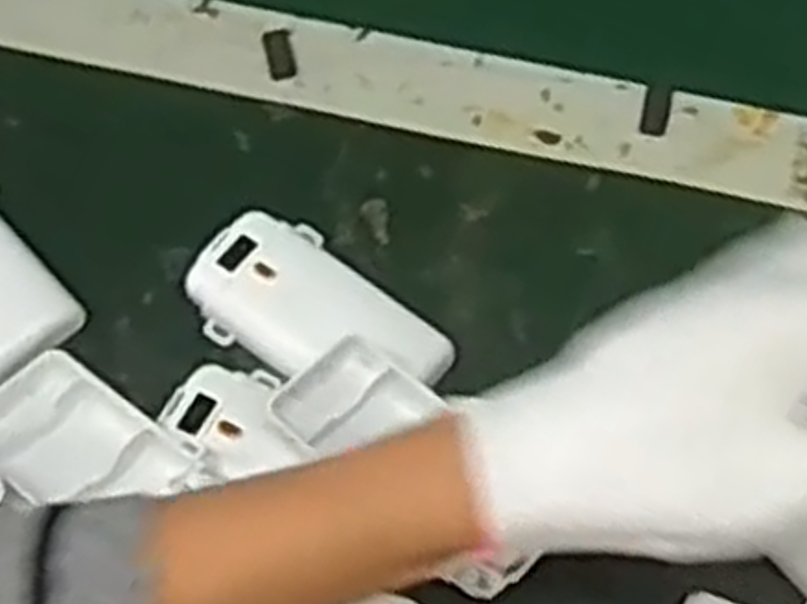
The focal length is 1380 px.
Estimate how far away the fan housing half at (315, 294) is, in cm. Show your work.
Opposite edges: (207, 245), (435, 387)
True span ≈ 9.2 cm
Apparent span = √((435 - 207)² + (387 - 245)²) = 269 px
Distance from the camera = focal length · true span / apparent span = 1380 · 9.2 / 269 = 47.2 cm
